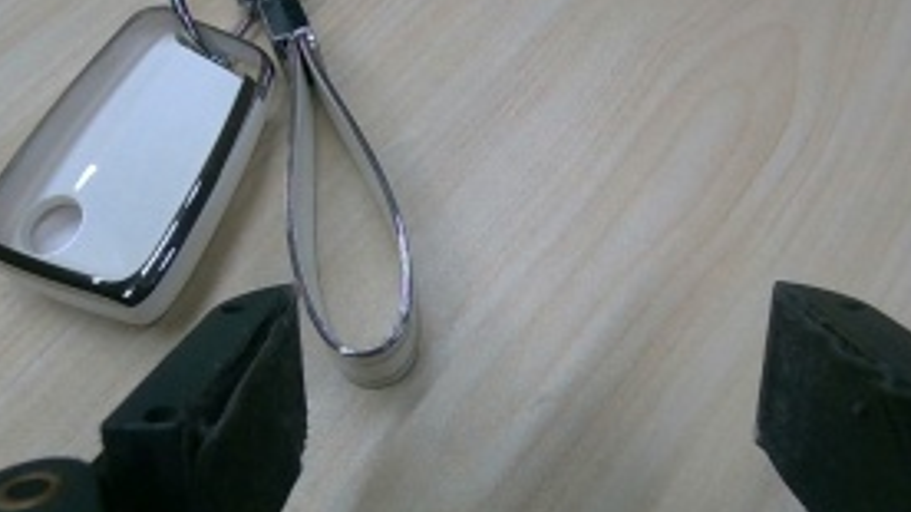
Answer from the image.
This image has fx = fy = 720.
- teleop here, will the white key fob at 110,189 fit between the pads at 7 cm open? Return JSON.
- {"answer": true}
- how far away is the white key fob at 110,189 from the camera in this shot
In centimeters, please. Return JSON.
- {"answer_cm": 13.9}
